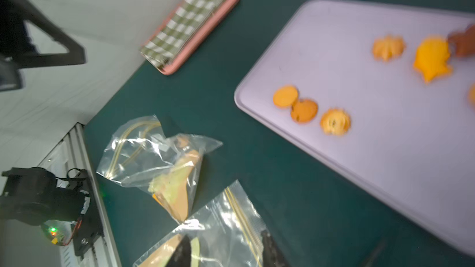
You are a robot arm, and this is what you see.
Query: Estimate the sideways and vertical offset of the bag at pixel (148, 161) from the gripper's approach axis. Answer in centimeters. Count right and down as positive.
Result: (-15, 12)
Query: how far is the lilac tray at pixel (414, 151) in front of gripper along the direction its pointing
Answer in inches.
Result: 6
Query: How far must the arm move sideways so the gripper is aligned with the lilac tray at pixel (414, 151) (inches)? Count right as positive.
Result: 9
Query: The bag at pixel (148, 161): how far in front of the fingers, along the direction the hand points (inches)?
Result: 10
